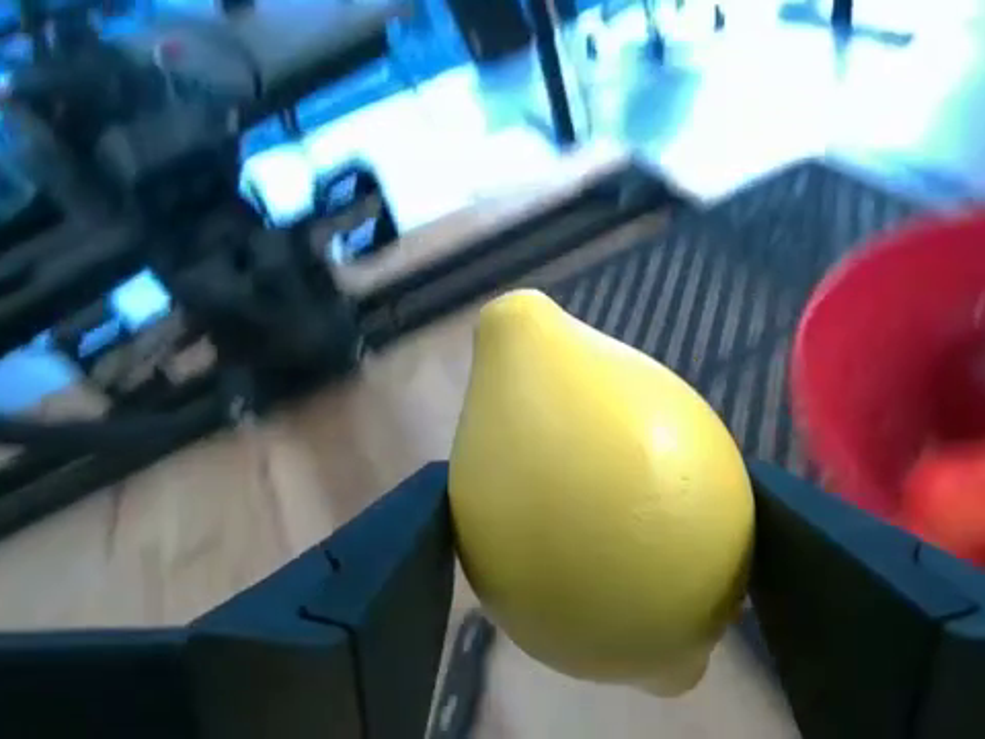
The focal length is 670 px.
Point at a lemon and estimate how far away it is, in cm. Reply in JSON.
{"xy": [596, 512], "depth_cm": 8.3}
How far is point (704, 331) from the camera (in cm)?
40.2
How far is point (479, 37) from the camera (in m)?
3.197
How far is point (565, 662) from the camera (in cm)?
9.0
